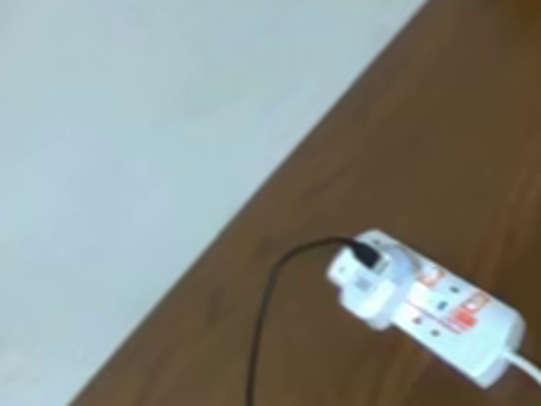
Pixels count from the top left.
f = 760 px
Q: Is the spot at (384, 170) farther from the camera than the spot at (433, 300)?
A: Yes.
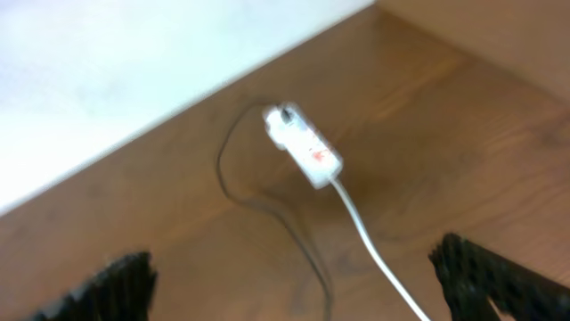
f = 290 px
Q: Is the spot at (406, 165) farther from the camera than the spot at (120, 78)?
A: No.
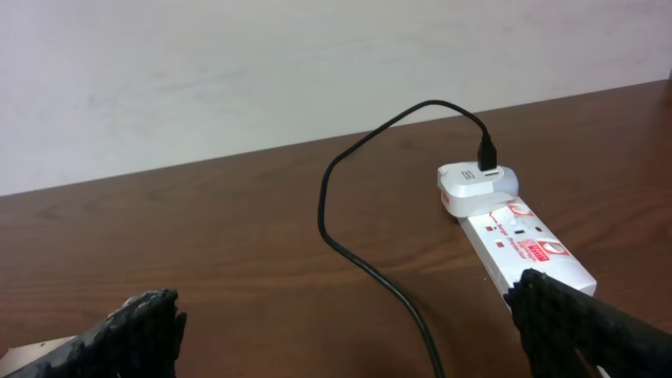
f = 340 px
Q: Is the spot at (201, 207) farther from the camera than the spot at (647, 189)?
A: Yes.
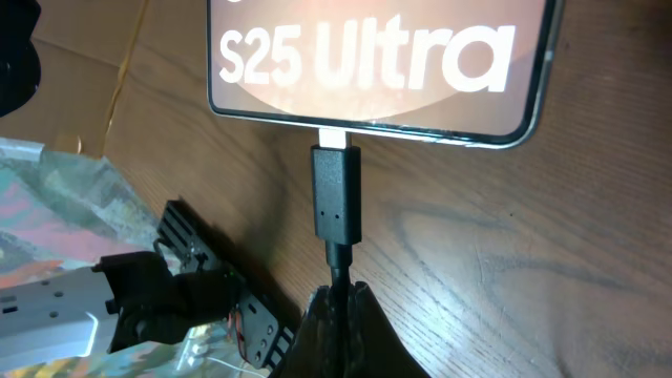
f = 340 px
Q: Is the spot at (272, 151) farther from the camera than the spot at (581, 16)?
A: Yes.
